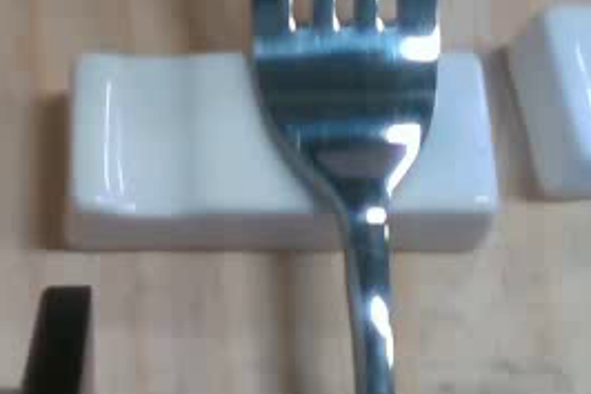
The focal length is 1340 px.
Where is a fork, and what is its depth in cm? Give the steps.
Pixel: (345, 90)
Opposite edges: (269, 126), (427, 126)
Size in pixels = 427 - 269 = 158 px
True size ≈ 2.7 cm
Depth = focal length · true size / size in pixels = 1340 · 2.7 / 158 = 22.9 cm
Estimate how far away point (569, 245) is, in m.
0.243
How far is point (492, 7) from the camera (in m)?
0.265
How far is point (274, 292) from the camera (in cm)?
23.8
